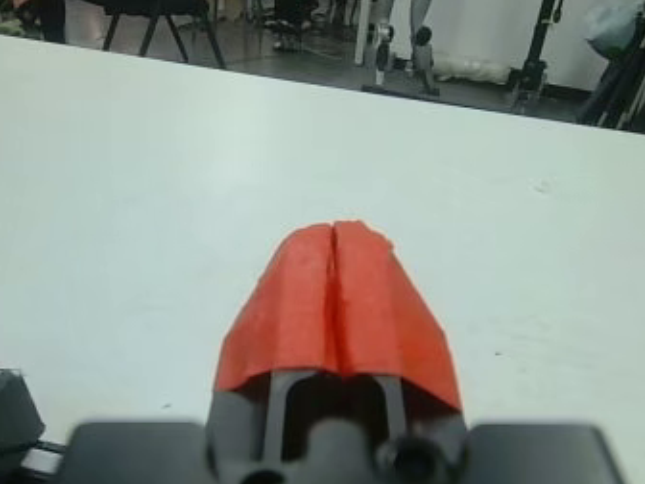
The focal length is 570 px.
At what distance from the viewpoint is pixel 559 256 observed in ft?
1.168

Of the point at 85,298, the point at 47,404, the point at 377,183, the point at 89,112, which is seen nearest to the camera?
the point at 47,404

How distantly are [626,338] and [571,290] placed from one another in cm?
4.5

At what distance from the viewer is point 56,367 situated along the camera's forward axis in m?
0.238

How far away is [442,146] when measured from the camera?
20.51 inches

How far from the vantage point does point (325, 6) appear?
457.7 cm

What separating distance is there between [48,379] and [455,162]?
1.185 feet

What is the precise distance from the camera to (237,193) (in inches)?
15.81

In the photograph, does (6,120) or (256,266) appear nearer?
(256,266)

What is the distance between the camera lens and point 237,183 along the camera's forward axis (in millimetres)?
415

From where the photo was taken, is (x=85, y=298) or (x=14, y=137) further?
(x=14, y=137)

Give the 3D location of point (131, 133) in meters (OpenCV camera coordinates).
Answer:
(-0.158, -0.089, 0.485)

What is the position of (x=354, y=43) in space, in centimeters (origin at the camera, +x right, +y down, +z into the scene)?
(24.3, -151.0, 452.0)

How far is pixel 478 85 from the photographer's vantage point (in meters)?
3.860

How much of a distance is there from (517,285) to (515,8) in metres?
3.769

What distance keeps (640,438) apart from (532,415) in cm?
4.3

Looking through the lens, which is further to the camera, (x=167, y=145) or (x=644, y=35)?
(x=644, y=35)

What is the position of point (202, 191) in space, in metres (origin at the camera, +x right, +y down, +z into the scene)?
(-0.083, -0.035, 0.400)

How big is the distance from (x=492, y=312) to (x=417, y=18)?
3.568m

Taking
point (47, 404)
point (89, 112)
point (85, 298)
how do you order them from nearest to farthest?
point (47, 404)
point (85, 298)
point (89, 112)

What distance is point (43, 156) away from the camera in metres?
0.432

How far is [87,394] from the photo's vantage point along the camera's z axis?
0.227 m

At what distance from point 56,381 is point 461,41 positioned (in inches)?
155.74
